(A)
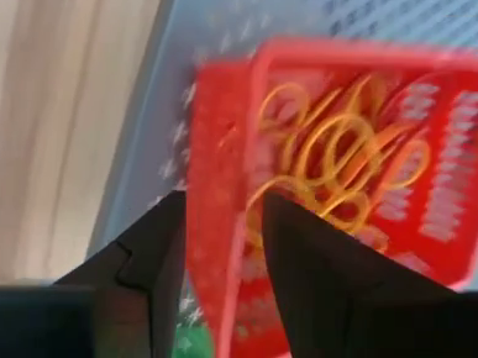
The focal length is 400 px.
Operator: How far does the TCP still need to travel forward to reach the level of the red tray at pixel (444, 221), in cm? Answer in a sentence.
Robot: Moving straight along its axis, the tool tip reaches the level of the red tray at pixel (444, 221) after 8.3 centimeters.
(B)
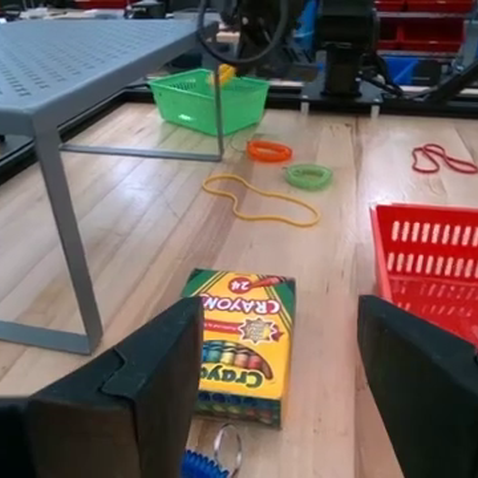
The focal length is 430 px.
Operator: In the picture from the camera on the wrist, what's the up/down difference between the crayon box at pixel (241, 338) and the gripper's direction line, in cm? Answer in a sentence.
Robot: Seen from the wrist camera, the crayon box at pixel (241, 338) sits off the gripper axis vertically, at 8.0 centimeters down.
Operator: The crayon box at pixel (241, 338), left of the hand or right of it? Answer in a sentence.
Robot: To bring the tool in line with the crayon box at pixel (241, 338), nudge it left.
